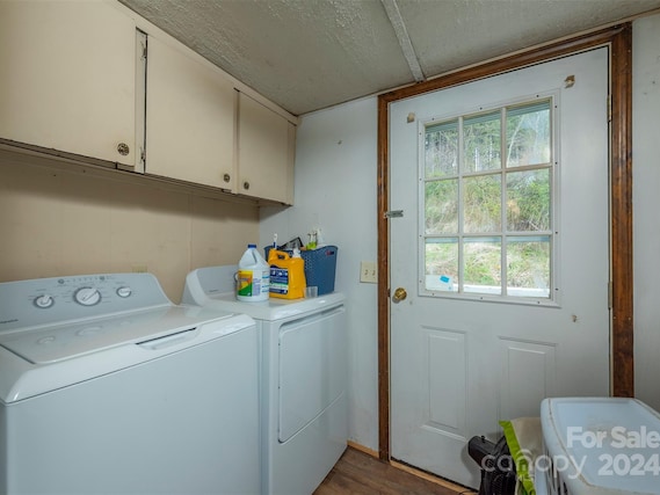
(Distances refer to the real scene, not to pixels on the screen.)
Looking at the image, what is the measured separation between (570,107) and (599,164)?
28 cm

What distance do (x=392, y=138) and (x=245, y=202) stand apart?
105 centimetres

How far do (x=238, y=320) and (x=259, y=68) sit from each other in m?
1.27

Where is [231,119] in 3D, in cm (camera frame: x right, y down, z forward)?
(-53, -68, 153)

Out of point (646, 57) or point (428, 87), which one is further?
point (428, 87)

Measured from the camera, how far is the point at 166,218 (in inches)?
61.8

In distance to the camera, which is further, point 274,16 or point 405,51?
point 405,51

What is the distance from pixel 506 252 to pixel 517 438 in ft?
2.55

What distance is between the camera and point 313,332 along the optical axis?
147cm

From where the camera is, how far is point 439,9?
118 centimetres

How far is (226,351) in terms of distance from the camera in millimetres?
1036

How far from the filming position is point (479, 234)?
1.50 m

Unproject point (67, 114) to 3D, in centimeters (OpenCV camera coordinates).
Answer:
(-88, -44, 93)

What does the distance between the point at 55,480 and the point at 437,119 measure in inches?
76.9

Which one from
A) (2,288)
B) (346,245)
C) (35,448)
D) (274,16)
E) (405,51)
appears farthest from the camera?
(346,245)

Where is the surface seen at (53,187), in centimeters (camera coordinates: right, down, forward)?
(-116, -25, 117)

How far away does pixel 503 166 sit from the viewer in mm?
1461

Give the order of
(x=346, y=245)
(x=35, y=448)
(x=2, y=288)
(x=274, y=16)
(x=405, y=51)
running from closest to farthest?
1. (x=35, y=448)
2. (x=2, y=288)
3. (x=274, y=16)
4. (x=405, y=51)
5. (x=346, y=245)

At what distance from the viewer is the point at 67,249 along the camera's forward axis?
1.20m

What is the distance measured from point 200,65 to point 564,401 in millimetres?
2047

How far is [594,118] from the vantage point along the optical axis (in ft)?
4.25

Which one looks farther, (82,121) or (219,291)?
(219,291)

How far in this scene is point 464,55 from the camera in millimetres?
1456
